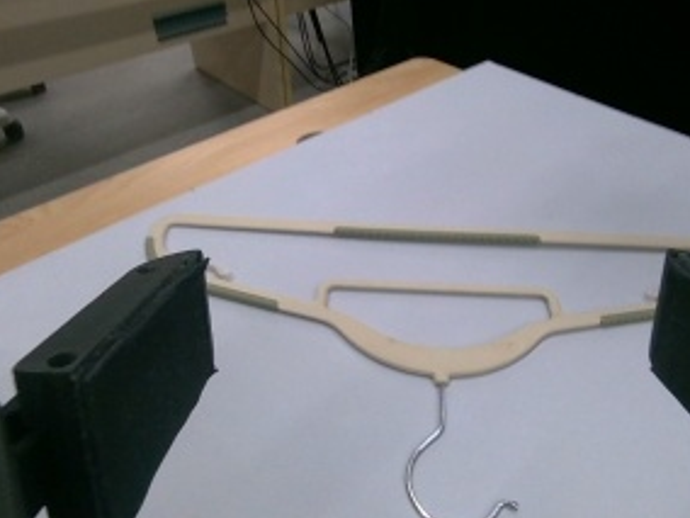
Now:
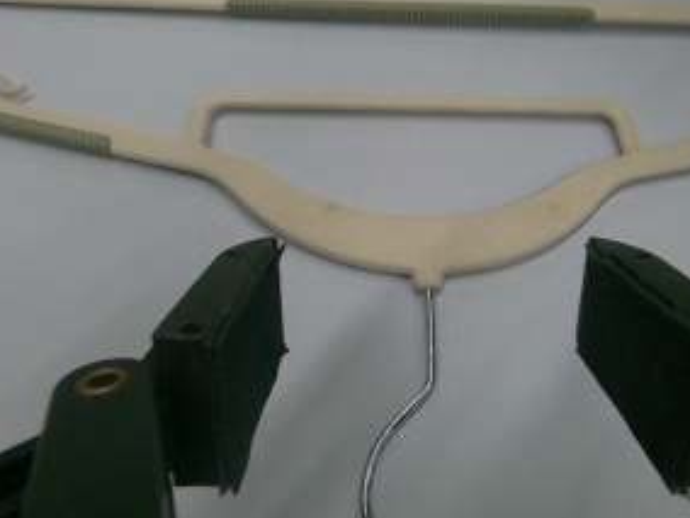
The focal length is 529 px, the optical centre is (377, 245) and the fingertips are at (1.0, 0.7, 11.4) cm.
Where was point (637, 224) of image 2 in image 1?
[557, 356]
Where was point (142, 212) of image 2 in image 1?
[294, 340]
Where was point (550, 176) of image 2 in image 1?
[510, 328]
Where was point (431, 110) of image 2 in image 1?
[445, 291]
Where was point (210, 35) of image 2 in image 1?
[325, 247]
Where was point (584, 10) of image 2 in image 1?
[534, 236]
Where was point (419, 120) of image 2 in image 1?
[439, 296]
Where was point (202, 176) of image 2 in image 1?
[325, 323]
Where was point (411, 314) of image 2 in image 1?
[432, 396]
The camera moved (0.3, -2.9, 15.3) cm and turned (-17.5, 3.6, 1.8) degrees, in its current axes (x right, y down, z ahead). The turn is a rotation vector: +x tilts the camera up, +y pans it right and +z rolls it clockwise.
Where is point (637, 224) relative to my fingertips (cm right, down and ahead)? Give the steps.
Match in image 1: (557, 356)
Lens distortion: small
With the camera's turn undone = (557, 356) rotated by (17.5, -3.6, -1.8) degrees = (519, 187)
Shift in x = 519 - 637 = -118 px
Pixels from centre = 519 - 377 = 142 px
Depth = (focal length * move right - pixels from centre * move ahead) / shift = (529 * 0.3 - 142 * 15.3) / (-118) = (158.7 - 2172.6) / (-118) = -2013.9 / (-118) = 17.1 cm
Right of the camera = (x - centre x) * depth / focal length = (637 - 377) * 17.1 / 529 = 8.4 cm
Down from the camera = (y - centre y) * depth / focal length = (224 - 245) * 17.1 / 529 = -0.7 cm
Offset = (right, down, depth) - fingertips = (8.4, -0.7, 17.1) - (1.0, 0.7, 11.4) = (7.4, -1.4, 5.7) cm
Between the fingers? no
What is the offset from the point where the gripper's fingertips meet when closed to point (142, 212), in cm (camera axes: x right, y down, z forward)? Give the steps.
Match in image 1: (294, 340)
Lens distortion: small
With the camera's turn undone = (294, 340) rotated by (17.5, -3.6, -1.8) degrees = (261, 180)
Shift in x = 261 - 142 = 119 px
Pixels from centre = 261 - 377 = -116 px
Depth = (focal length * move right - pixels from centre * move ahead) / shift = (529 * 0.3 - (-116) * 15.3) / 119 = (158.7 - (-1774.8)) / 119 = 1933.5 / 119 = 16.2 cm
Right of the camera = (x - centre x) * depth / focal length = (142 - 377) * 16.2 / 529 = -7.2 cm
Down from the camera = (y - centre y) * depth / focal length = (212 - 245) * 16.2 / 529 = -1.0 cm
Offset = (right, down, depth) - fingertips = (-7.2, -1.0, 16.2) - (1.0, 0.7, 11.4) = (-8.2, -1.7, 4.8) cm
Between the fingers? no
